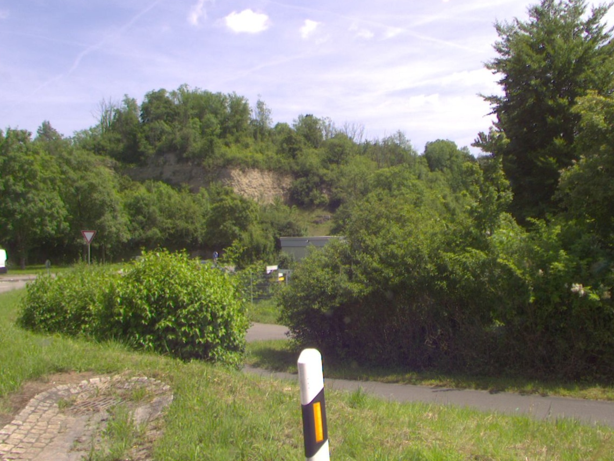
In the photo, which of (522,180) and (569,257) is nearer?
(569,257)

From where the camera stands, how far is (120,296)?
848 cm

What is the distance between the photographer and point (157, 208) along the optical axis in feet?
242

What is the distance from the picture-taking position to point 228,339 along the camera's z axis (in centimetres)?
821

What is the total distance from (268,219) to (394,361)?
6667cm

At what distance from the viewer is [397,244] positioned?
13.7 meters

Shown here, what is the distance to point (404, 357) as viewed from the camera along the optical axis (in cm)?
1403

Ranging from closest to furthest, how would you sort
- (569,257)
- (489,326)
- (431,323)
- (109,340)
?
(109,340), (569,257), (489,326), (431,323)

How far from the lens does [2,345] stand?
754 cm

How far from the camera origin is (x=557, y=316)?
35.9ft

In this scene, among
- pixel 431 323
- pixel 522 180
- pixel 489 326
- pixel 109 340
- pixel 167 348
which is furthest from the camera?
pixel 522 180

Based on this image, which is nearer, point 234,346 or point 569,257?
point 234,346

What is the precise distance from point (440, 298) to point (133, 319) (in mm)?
7493

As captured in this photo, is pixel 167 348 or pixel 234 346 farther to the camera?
pixel 234 346

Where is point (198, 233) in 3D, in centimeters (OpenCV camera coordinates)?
(-1521, 47, 7422)

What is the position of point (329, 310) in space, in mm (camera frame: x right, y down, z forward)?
(623, 2165, 14649)

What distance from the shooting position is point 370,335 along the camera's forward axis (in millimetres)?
13720

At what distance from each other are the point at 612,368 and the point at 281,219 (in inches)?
2751

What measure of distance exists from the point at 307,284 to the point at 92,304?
8.23 m

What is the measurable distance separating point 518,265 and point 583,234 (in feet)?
7.59

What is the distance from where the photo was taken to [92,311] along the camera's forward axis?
35.1ft

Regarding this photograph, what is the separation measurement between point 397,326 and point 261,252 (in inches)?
775

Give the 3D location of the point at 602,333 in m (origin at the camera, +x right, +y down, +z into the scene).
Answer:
(5.89, 1.97, 10.35)
